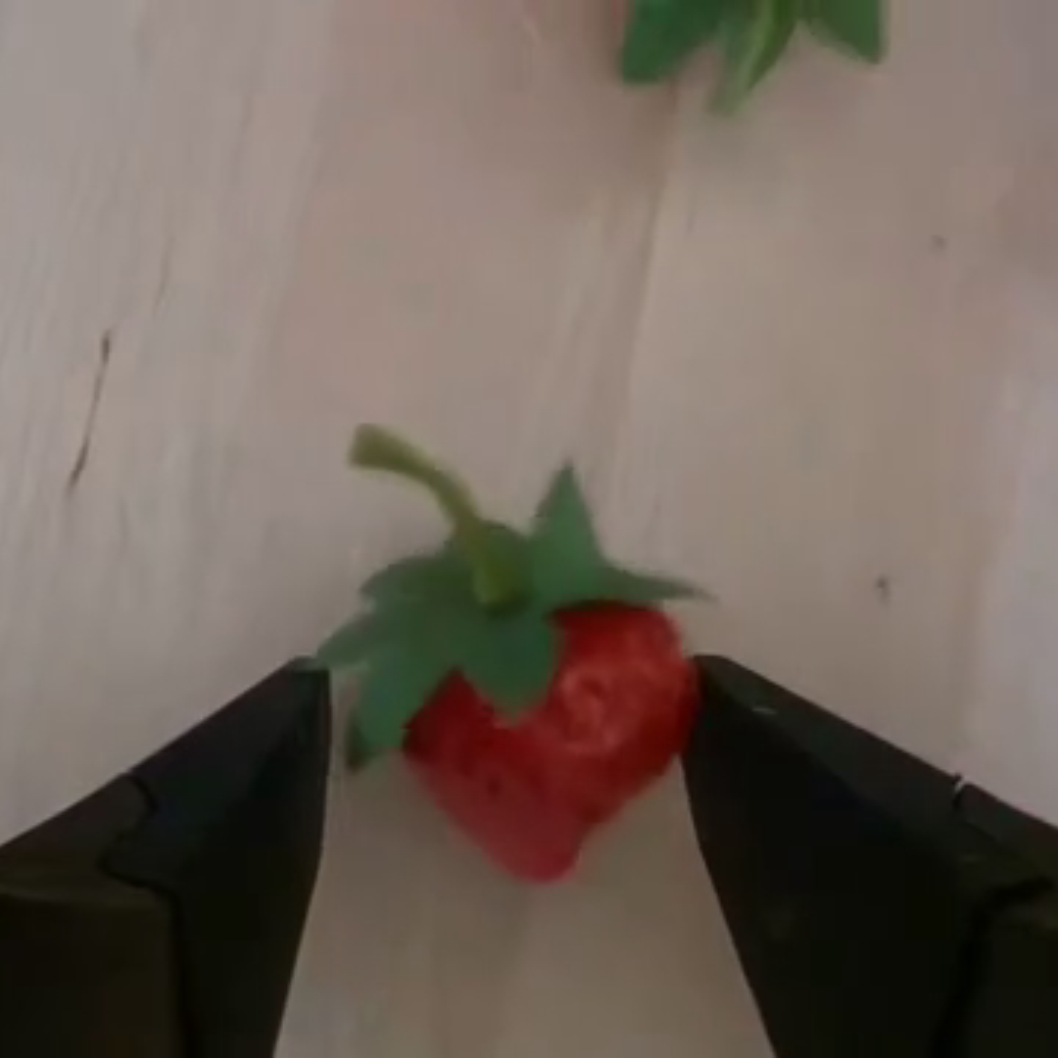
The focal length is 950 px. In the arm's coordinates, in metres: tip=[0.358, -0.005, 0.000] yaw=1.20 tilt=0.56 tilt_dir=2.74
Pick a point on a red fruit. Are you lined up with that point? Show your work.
Red fruit: at (536, 777)
Where the gripper would land: (484, 704)
Gap right in the picture ≈ 0.003 m
Gap up in the picture ≈ -0.007 m
Picture right, in the arm's axes = (cos(yaw), sin(yaw)) = (cos(1.20), sin(1.20)) = (0.362, 0.932)
Picture up, in the arm's axes = (-sin(yaw), cos(yaw)) = (-0.932, 0.362)
Move = gap right · picture right + gap up · picture up = 0.003 · (0.362, 0.932) + (-0.007) · (-0.932, 0.362) = (0.008, 0.000) m
Target = tip + move = (0.358, -0.005) + (0.008, 0.000) = (0.366, -0.005) m
Distance to move = √(0.008² + 0.000²) = 0.008 m
Lined up (within 0.02 m)? 0.008 < 0.02, so yes
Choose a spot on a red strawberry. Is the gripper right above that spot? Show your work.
Red strawberry: at (515, 645)
Where the gripper would land: (484, 704)
Gap right in the picture ≈ 0.001 m
Gap up in the picture ≈ 0.005 m
Picture right, in the arm's axes = (cos(yaw), sin(yaw)) = (cos(1.20), sin(1.20)) = (0.362, 0.932)
Picture up, in the arm's axes = (-sin(yaw), cos(yaw)) = (-0.932, 0.362)
Move = gap right · picture right + gap up · picture up = 0.001 · (0.362, 0.932) + 0.005 · (-0.932, 0.362) = (-0.004, 0.003) m
Target = tip + move = (0.358, -0.005) + (-0.004, 0.003) = (0.354, -0.002) m
Distance to move = √((-0.004)² + 0.003²) = 0.005 m
Lined up (within 0.02 m)? 0.005 < 0.02, so yes
